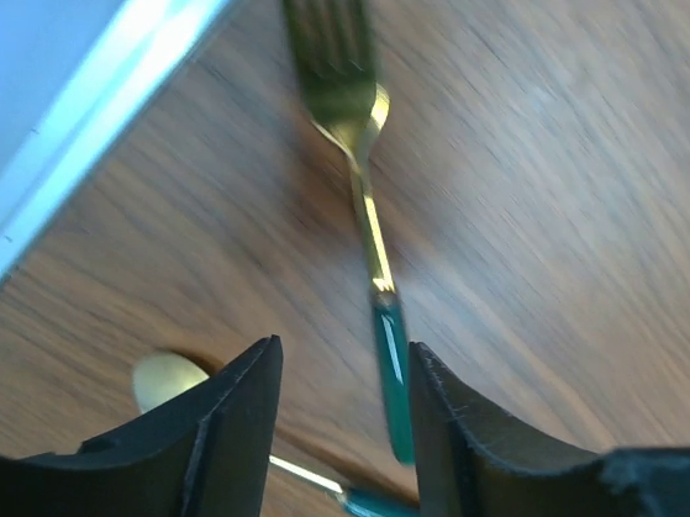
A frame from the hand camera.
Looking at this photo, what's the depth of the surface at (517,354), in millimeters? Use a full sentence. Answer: The range from the camera to the surface at (517,354) is 182 millimeters.
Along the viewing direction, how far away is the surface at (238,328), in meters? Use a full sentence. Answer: In camera coordinates, the surface at (238,328) has a depth of 0.182 meters.
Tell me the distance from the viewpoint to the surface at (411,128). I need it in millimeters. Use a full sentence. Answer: Measured from the camera, the surface at (411,128) is 147 millimeters away.
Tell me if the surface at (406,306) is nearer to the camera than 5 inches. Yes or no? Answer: No
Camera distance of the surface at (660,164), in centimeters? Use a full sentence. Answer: Relative to the camera, the surface at (660,164) sits at a depth of 14.7 centimeters.
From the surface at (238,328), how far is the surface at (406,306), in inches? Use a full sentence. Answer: The actual distance between the surface at (238,328) and the surface at (406,306) is close to 2.5 inches.
